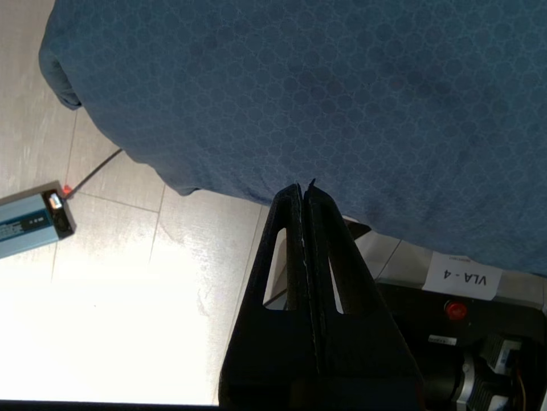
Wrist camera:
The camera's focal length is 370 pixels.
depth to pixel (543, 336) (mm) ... 532
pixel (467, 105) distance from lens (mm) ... 165
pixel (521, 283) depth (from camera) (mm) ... 511
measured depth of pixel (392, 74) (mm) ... 163
